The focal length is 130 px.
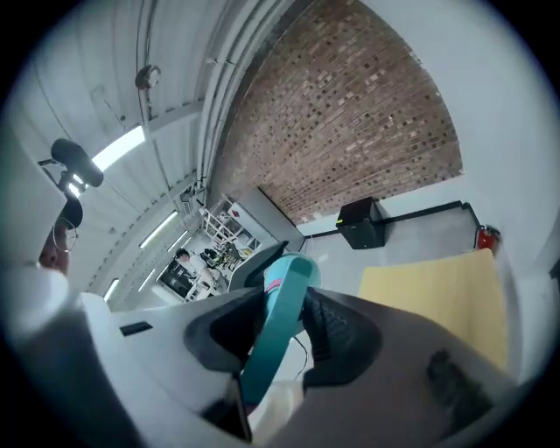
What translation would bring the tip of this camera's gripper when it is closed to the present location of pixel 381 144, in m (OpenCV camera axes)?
(0.965, -0.828, 0.886)

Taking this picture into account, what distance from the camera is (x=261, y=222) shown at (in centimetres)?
226.9

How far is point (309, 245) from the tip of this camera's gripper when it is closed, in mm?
2512

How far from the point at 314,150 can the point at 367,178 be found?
687 millimetres

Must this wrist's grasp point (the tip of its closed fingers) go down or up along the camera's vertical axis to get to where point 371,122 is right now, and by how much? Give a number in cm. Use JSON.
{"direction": "up", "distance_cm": 99.8}

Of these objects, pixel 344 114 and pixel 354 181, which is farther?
pixel 354 181

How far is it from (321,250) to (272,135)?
1.90 m

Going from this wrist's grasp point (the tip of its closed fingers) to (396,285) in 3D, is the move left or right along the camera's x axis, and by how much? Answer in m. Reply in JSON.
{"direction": "right", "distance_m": 0.496}

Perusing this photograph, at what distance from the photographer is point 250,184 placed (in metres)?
2.46

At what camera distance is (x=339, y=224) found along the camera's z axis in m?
1.49

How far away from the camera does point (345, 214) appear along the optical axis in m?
1.53

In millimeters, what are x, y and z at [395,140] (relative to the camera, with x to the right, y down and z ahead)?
(1048, -788, 891)

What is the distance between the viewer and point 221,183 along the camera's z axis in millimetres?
2938

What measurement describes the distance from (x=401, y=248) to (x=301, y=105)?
6.138 ft

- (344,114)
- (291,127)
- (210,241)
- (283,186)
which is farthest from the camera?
(210,241)

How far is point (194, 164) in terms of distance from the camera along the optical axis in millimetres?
2506

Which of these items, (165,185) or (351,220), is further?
(165,185)

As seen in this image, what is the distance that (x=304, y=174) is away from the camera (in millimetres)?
1735

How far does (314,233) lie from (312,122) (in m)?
1.87

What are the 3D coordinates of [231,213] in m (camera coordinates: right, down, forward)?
(-0.961, -0.208, 2.344)

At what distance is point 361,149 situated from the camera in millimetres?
1136

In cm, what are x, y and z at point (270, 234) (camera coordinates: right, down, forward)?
(-22.3, 17.4, 233.3)

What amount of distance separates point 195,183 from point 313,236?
10.217ft

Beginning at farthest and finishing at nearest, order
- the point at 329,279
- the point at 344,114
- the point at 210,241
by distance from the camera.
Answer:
the point at 210,241 → the point at 329,279 → the point at 344,114

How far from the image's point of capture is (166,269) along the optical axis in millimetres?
4552

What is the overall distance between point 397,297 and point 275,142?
1.91 metres

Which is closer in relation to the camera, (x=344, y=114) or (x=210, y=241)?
(x=344, y=114)
